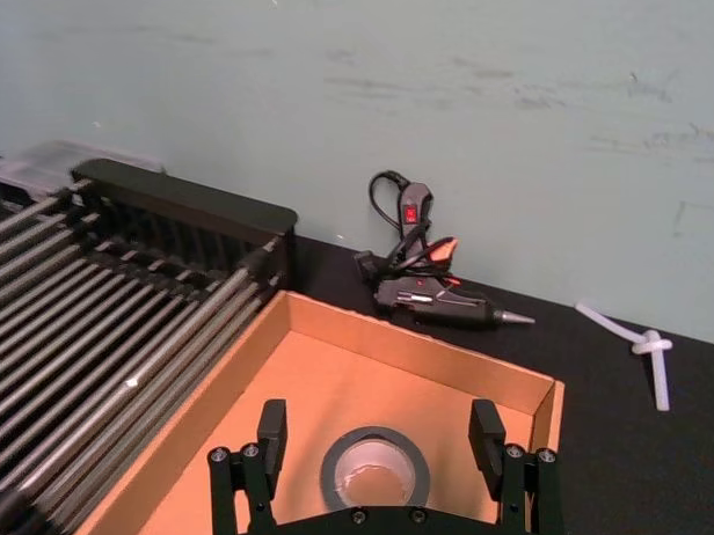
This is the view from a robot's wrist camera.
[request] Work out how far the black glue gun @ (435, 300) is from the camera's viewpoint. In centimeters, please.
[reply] 35.4
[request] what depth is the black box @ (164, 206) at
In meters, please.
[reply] 0.357
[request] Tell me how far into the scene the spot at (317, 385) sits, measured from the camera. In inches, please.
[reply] 12.6
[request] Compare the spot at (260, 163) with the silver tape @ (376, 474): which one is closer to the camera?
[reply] silver tape @ (376, 474)
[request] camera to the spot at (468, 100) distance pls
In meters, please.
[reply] 0.316
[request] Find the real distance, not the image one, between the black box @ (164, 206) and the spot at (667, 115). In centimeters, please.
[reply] 35.1
